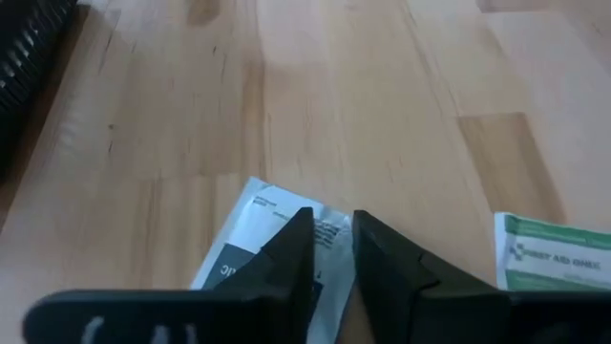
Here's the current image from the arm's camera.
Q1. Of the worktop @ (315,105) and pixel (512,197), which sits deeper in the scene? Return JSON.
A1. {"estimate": "worktop @ (315,105)"}

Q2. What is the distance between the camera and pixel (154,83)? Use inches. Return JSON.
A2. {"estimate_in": 5.7}

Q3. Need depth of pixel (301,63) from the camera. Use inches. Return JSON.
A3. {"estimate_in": 5.8}

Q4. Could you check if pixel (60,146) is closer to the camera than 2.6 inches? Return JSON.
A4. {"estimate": false}

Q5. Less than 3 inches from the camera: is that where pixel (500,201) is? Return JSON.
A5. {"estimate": false}

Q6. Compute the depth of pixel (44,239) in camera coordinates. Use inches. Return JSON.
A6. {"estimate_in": 4.5}

